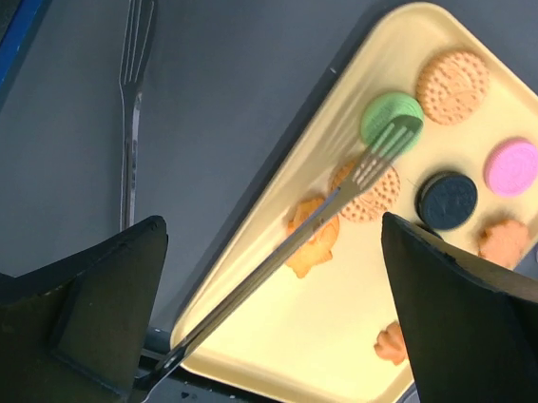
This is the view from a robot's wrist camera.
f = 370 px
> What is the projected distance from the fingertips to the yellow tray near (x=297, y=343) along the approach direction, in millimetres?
10 millimetres.
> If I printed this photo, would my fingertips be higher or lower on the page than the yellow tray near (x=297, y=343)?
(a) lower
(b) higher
b
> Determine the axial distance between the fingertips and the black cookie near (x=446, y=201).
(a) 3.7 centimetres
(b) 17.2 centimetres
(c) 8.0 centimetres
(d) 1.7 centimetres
c
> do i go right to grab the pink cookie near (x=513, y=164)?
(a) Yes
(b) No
a
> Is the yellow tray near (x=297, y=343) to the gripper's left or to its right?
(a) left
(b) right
b
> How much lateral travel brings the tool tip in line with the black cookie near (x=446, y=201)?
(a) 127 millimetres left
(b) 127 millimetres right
b
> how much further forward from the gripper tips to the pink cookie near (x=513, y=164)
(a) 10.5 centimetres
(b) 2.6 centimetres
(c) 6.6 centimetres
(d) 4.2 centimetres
a
